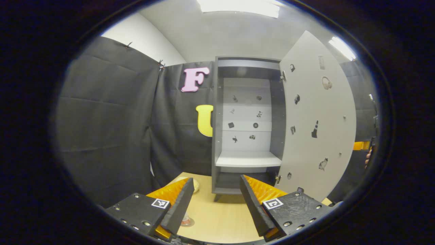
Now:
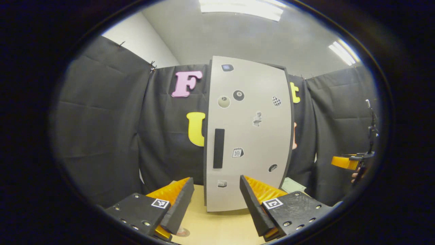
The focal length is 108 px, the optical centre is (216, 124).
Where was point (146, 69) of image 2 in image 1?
[155, 67]
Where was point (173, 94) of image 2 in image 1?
[182, 89]
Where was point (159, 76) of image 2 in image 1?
[168, 73]
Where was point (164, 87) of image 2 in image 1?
[174, 83]
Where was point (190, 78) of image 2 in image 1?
[198, 74]
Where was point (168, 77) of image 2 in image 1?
[177, 74]
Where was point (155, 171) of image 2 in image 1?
[165, 162]
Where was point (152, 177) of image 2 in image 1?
[162, 168]
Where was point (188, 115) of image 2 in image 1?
[197, 107]
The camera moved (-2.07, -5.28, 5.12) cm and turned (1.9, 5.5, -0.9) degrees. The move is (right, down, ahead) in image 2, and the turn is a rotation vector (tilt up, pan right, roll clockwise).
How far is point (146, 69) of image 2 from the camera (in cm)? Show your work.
Same point in image 1: (155, 67)
Lens distortion: too large to triangulate
Estimated depth ≈ 97.0 cm
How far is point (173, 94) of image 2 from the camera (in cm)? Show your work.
Same point in image 1: (182, 89)
Lens distortion: too large to triangulate
Estimated depth ≈ 98.1 cm
